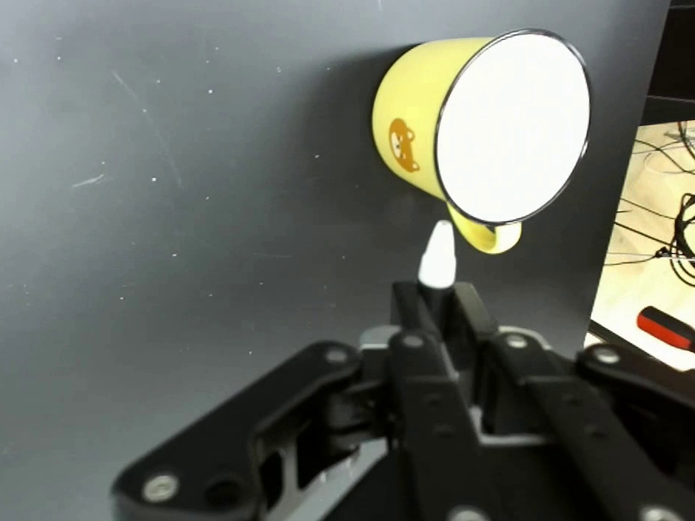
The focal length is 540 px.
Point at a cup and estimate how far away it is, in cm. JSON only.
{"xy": [482, 98], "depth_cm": 25.5}
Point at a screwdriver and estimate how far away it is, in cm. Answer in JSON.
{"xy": [673, 331], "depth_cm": 51.7}
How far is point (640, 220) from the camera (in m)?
1.461
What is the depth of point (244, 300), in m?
0.342
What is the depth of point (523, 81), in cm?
26.1
